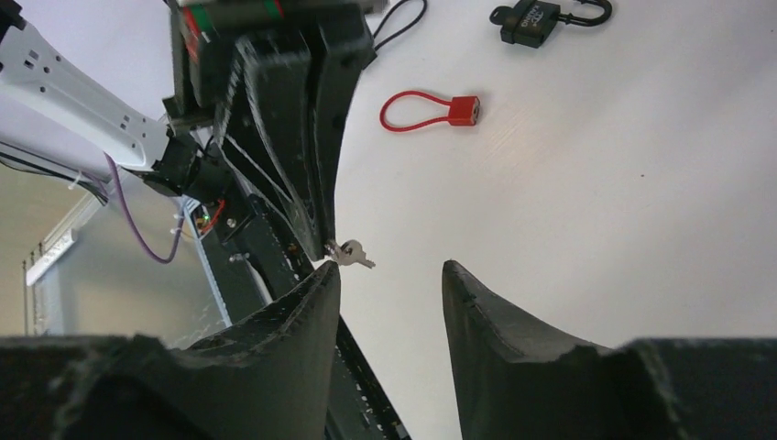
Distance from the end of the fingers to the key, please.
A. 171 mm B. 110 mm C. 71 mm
C.
